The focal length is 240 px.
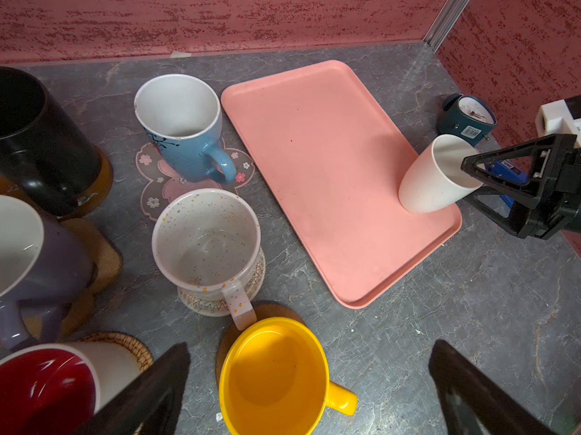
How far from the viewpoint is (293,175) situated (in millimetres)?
379

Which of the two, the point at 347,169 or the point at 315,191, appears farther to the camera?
the point at 347,169

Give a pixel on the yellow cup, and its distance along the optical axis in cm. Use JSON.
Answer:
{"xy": [269, 376], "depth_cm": 26.6}

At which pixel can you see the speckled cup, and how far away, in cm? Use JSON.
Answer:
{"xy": [205, 241], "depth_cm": 30.8}

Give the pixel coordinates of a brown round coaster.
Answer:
[265,313]

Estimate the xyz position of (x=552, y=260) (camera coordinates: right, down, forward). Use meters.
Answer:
(0.467, 0.072, 0.400)

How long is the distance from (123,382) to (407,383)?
302mm

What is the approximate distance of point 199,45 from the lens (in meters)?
0.463

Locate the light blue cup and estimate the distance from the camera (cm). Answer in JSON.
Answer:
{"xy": [182, 128], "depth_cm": 32.4}

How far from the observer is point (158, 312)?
288 millimetres

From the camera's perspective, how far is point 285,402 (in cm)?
24.4

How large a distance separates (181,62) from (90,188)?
250mm

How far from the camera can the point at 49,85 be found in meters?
0.375

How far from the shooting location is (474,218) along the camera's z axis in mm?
408

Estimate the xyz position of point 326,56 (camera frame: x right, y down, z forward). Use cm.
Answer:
(7.6, -31.3, 50.3)

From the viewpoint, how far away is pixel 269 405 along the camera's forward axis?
0.824 feet

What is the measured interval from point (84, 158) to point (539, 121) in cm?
54.1

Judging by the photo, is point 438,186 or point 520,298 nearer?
point 438,186

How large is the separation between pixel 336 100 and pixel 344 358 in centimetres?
39.9

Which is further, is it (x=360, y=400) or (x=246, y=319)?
(x=360, y=400)

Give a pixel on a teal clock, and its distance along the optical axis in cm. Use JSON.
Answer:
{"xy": [467, 117], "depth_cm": 41.6}

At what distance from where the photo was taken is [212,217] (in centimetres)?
28.2
